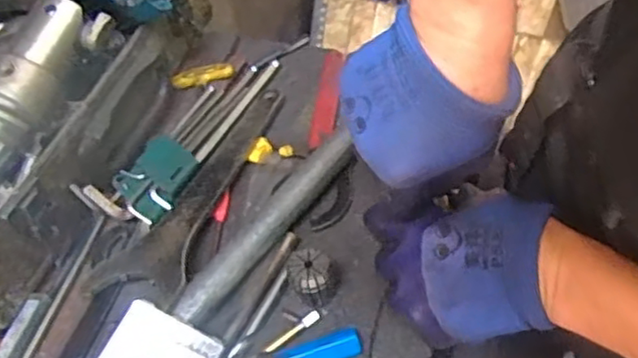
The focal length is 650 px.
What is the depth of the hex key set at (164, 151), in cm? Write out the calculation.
Edge pixels: (91, 202), (281, 64)
Actual span ~ 19.8 cm
Span in pixels = sqrt((281 - 91)**2 + (202 - 64)**2) = 235 px
Depth = focal length * actual span / span in pixels = 650 * 19.8 / 235 = 54.8 cm
